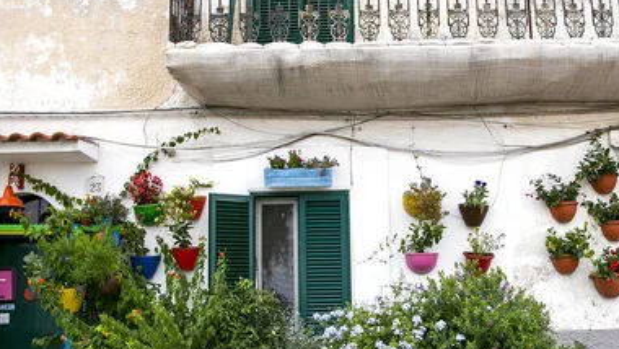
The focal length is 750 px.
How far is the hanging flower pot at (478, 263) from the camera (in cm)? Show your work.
Edge pixels: (463, 255), (494, 255)
Physical size: about 32.5 cm
Size in the image = 494 - 463 = 31 px
Depth = focal length * physical size / size in the image = 750 * 32.5 / 31 = 786.3 cm
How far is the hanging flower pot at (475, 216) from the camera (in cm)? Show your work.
Edge pixels: (458, 206), (489, 206)
Physical size: about 32.8 cm
Size in the image = 489 - 458 = 31 px
Depth = focal length * physical size / size in the image = 750 * 32.8 / 31 = 793.5 cm
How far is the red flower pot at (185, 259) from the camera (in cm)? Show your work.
Edge pixels: (170, 252), (200, 252)
Physical size: about 30.6 cm
Size in the image = 200 - 170 = 30 px
Depth = focal length * physical size / size in the image = 750 * 30.6 / 30 = 765.0 cm
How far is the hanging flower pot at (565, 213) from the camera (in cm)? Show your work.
Edge pixels: (548, 209), (577, 209)
Physical size: about 31.0 cm
Size in the image = 577 - 548 = 29 px
Depth = focal length * physical size / size in the image = 750 * 31.0 / 29 = 801.7 cm
